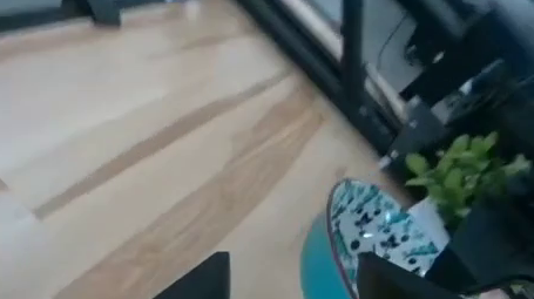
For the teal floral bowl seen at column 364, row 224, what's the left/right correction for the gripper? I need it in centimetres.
Right 5.9 cm
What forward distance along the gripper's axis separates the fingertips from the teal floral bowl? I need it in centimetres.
13.2 cm
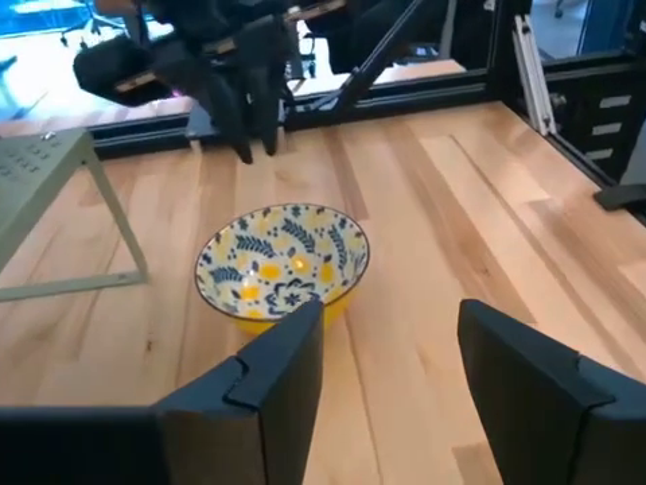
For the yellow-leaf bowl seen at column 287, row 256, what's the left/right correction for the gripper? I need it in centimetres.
Left 6.5 cm
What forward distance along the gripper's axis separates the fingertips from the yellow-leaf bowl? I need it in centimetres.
23.5 cm
